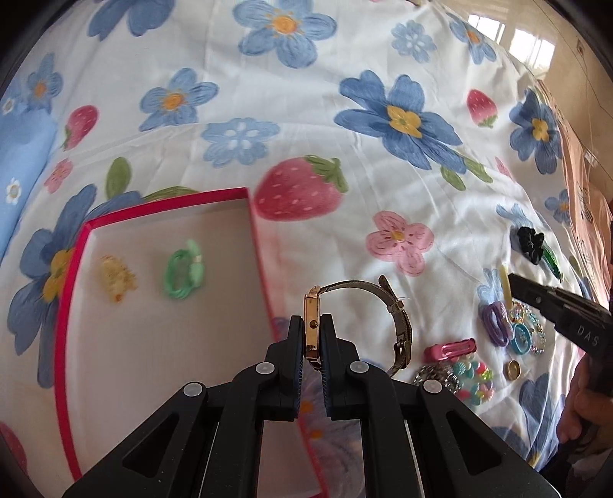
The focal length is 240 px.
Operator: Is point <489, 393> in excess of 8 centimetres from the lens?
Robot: yes
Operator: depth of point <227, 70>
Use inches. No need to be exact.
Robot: approx. 11 inches
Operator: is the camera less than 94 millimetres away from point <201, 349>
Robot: no
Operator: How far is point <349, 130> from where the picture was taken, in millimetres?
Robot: approx. 336 millimetres
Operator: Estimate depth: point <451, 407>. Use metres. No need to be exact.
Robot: approx. 0.05 metres
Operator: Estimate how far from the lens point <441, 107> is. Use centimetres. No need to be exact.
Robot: approx. 40 centimetres
